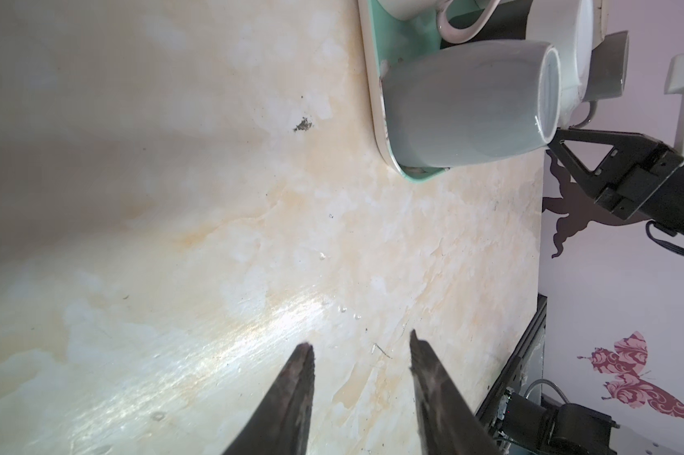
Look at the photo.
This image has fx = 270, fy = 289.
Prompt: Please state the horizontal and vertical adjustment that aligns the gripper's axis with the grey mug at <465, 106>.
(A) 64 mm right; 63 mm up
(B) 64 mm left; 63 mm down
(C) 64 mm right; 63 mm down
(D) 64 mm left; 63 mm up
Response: (A)

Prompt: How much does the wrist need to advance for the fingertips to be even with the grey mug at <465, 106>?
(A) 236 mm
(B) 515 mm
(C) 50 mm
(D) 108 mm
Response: (D)

